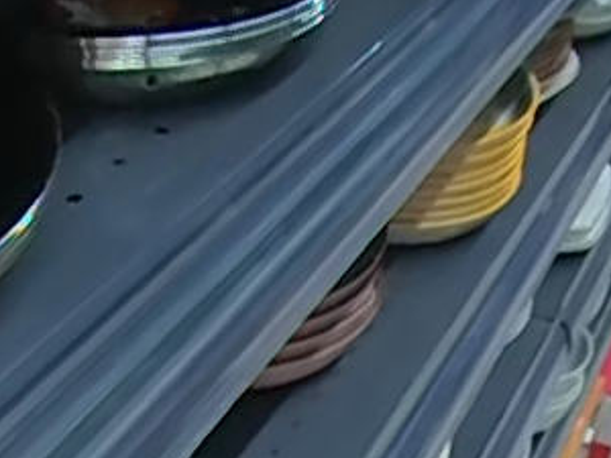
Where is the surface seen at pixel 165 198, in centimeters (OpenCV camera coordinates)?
(-4.4, -1.0, 36.5)

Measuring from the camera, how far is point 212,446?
1.795 ft

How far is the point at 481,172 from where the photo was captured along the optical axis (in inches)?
28.59

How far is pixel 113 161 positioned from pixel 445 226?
1.261ft

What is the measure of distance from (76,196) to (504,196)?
0.460 m

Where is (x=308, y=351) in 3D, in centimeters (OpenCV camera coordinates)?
(0.2, 6.3, 59.8)

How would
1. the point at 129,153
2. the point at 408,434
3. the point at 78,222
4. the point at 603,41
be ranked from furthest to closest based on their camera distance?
the point at 603,41 → the point at 408,434 → the point at 129,153 → the point at 78,222

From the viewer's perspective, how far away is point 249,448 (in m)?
0.584

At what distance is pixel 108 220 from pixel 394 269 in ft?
1.375

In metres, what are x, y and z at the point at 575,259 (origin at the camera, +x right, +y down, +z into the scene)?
(0.249, 0.028, 1.070)

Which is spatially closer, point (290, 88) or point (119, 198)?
point (119, 198)

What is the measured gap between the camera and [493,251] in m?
0.773

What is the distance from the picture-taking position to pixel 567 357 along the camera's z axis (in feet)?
3.785

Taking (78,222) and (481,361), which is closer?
(78,222)

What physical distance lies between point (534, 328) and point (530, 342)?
0.044 ft

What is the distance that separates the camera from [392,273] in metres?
0.748

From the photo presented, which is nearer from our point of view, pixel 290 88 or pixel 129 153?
pixel 129 153

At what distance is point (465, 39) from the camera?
47.7cm

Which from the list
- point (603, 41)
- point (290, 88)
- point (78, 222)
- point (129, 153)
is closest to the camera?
point (78, 222)

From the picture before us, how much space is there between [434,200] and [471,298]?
9.1cm

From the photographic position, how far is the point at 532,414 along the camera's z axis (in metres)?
1.128

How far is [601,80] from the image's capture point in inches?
37.15

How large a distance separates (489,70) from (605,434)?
115.0 centimetres
